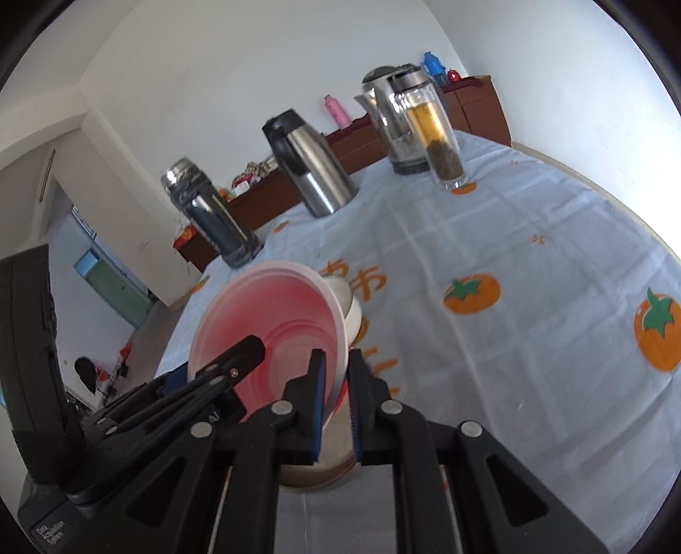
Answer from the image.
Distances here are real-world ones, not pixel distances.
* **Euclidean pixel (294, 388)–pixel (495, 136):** 2.646 m.
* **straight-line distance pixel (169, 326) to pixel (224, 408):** 4.171 m.
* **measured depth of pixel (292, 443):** 0.066 m.
